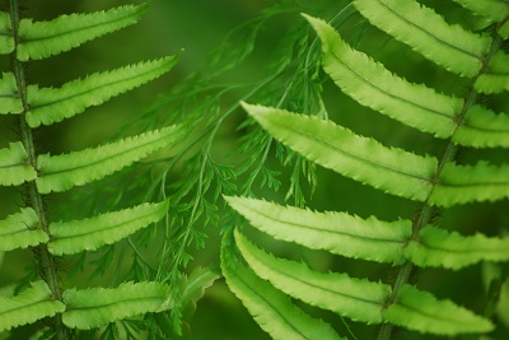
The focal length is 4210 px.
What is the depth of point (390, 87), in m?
1.345
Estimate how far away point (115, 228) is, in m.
1.357
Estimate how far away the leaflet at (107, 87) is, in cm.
137.0
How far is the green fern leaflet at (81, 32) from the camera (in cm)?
142.0
